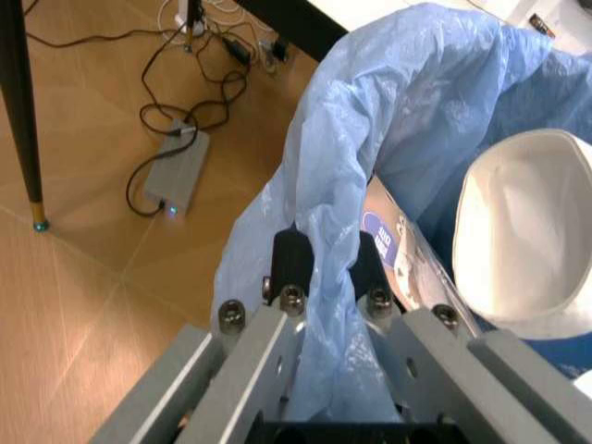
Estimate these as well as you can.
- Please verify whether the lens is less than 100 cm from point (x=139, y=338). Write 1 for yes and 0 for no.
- 1
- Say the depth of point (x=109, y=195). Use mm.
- 917 mm.
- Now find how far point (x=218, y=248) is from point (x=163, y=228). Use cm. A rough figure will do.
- It comes to 18 cm.
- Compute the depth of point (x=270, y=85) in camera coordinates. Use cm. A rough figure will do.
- Point (x=270, y=85) sits about 137 cm away.
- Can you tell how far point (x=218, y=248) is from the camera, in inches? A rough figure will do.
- Its depth is about 39 in.
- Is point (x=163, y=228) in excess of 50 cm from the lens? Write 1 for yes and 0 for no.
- 1
